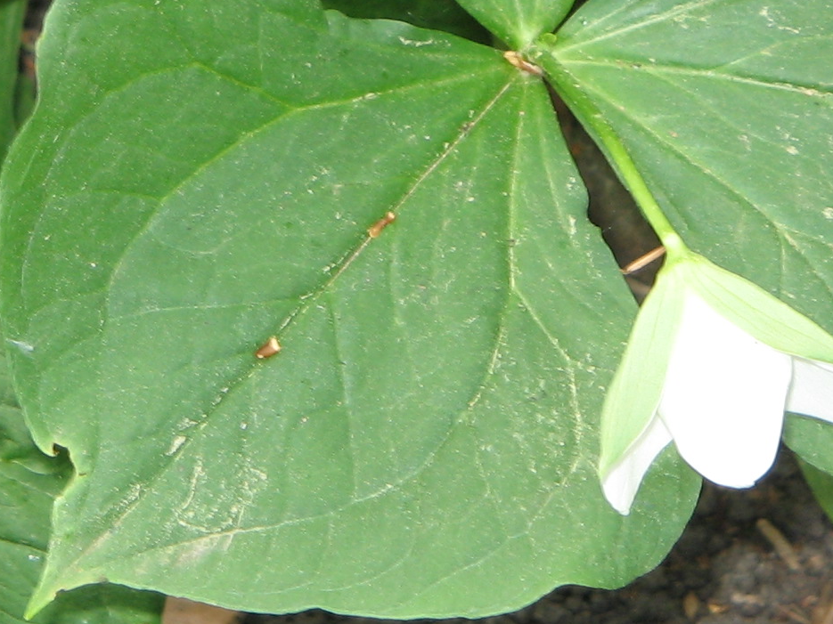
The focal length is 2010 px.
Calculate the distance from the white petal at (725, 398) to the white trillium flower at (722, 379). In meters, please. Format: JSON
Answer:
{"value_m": 0.003}
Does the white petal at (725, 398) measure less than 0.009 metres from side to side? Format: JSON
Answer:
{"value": false}
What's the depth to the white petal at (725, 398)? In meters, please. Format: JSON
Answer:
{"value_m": 0.319}
